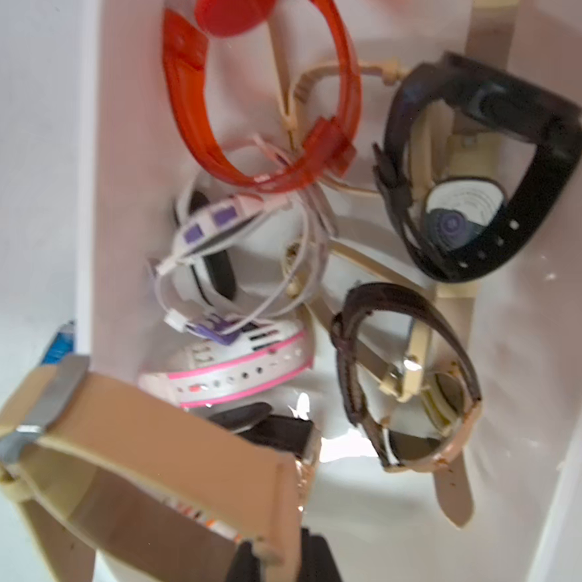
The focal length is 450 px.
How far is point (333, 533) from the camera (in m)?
0.207
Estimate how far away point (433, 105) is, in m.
0.154
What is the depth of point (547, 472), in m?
0.151
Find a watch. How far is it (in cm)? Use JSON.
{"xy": [508, 104], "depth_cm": 13.1}
